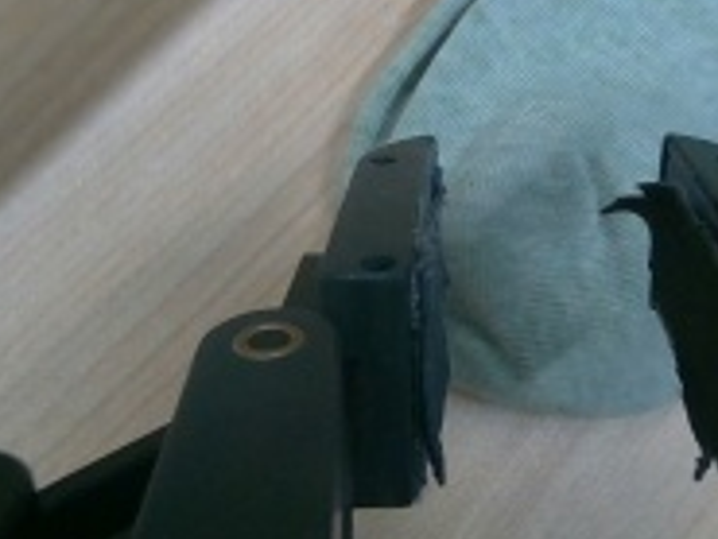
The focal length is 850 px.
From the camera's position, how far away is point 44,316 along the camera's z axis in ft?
0.417

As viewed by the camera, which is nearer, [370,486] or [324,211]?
[370,486]

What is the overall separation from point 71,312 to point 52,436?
0.057 feet

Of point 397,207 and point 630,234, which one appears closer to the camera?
point 397,207

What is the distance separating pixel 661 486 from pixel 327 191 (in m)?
0.074

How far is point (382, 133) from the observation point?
135 mm

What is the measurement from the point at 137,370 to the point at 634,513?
3.22 inches

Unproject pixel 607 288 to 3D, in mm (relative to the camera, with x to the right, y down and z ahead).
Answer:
(37, 3, 123)

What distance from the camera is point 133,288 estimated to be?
0.424 ft

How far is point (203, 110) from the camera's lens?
13.3cm

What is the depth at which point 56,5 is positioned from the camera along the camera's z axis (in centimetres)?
13.1

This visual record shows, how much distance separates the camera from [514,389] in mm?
134

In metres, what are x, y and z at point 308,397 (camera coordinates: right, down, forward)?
(-0.004, 0.010, 0.069)

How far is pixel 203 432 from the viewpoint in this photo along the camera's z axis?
66mm

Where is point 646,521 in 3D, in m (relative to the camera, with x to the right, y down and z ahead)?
(0.048, 0.042, 0.137)

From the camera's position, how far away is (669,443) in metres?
0.139

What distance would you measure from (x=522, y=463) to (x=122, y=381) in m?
0.062

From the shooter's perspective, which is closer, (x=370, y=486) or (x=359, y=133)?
(x=370, y=486)

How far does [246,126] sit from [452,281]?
42mm

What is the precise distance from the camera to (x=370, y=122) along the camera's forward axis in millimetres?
136
